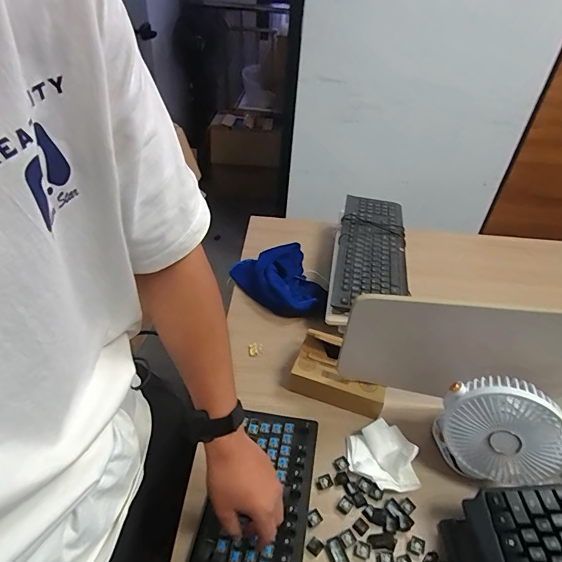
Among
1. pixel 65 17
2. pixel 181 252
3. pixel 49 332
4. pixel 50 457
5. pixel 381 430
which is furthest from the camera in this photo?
pixel 381 430

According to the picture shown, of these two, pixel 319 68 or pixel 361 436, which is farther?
pixel 319 68

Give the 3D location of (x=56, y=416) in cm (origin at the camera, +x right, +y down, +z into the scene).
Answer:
(-18.0, 10.8, 31.2)

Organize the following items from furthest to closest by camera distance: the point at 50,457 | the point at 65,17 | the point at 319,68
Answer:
the point at 319,68
the point at 50,457
the point at 65,17

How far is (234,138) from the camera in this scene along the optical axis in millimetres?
2443

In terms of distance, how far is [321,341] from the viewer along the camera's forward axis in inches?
28.30

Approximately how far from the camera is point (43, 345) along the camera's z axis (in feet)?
0.896

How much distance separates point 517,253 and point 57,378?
3.934 feet

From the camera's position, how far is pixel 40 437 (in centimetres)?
29.9

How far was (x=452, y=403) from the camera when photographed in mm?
552

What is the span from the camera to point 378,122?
5.519 feet

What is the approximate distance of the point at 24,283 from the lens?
0.243 m

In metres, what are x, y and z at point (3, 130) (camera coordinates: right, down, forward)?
(-0.147, -0.080, 0.207)

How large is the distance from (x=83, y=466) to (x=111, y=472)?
55 millimetres

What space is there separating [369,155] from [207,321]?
1.613 metres

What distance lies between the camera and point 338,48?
1523mm

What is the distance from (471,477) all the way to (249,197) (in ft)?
6.196

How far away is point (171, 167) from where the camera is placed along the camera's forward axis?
13.39 inches

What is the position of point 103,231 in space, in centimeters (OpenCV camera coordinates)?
(-14.4, -4.0, 31.7)

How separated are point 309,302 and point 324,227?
0.355m

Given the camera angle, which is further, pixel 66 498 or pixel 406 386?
pixel 406 386

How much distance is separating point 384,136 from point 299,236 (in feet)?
2.971

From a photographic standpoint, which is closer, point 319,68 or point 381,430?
point 381,430
